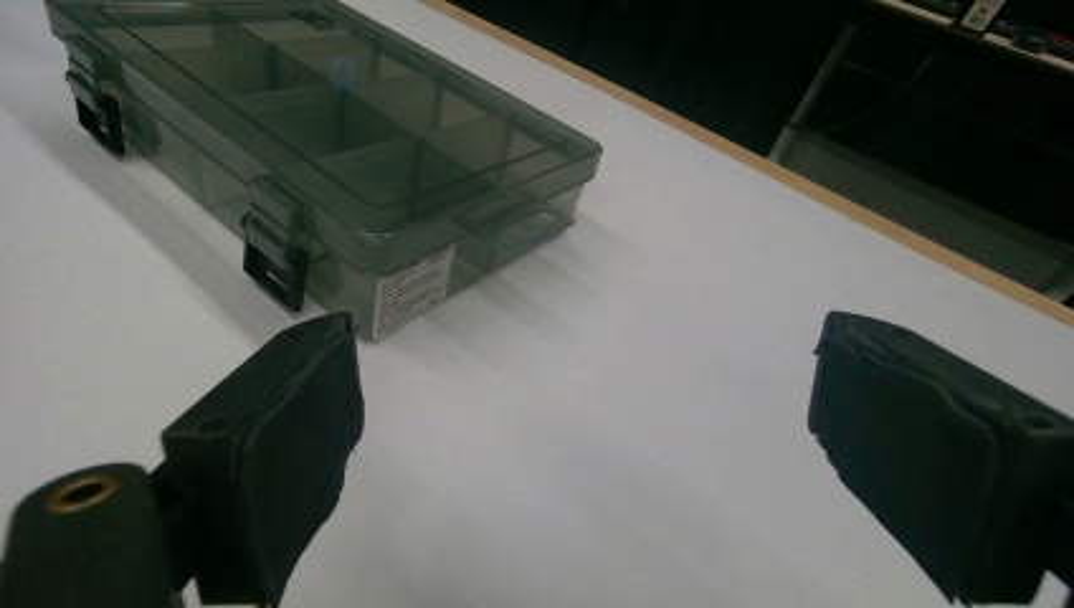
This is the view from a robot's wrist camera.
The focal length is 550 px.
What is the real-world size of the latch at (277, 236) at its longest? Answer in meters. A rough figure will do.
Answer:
0.04 m
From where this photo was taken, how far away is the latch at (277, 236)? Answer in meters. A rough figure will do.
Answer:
0.18 m
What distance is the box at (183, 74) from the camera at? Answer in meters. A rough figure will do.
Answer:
0.21 m
